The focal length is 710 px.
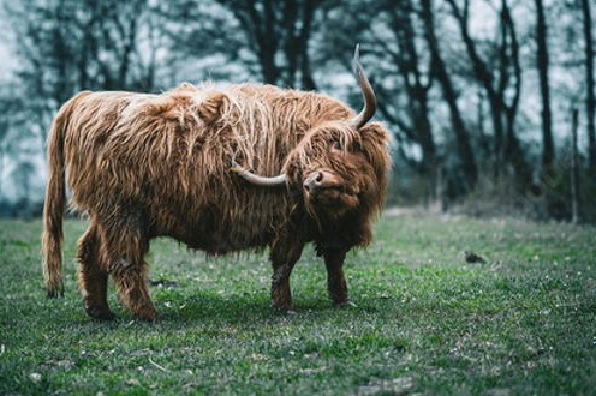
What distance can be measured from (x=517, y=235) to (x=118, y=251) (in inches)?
305

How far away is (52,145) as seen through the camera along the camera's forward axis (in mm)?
6433

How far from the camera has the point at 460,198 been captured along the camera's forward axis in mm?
20860

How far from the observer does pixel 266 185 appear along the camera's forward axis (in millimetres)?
5957

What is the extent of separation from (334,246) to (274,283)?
64 cm

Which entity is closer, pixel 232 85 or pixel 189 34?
pixel 232 85

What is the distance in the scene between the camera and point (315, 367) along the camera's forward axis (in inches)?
172

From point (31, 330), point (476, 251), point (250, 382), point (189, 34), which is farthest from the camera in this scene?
point (189, 34)

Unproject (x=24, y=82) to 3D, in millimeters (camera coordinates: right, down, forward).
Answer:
(-9189, -3897, 23934)

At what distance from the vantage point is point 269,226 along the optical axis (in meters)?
6.11

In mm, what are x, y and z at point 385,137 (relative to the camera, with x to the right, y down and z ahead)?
(769, -535, 6292)

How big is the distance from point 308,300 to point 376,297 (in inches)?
25.6

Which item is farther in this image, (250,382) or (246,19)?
(246,19)

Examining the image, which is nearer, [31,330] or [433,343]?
[433,343]

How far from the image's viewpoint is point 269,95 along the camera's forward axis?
649cm

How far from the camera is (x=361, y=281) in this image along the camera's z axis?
301 inches

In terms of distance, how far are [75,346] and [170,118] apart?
6.76 ft

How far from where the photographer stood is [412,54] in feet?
80.0

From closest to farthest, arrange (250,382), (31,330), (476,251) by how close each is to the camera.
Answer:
1. (250,382)
2. (31,330)
3. (476,251)

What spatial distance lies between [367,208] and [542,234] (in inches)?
253

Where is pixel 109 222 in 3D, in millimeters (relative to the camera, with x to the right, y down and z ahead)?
(-1570, 206, 5939)

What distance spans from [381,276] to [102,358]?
382 cm

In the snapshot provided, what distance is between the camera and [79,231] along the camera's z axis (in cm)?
1507
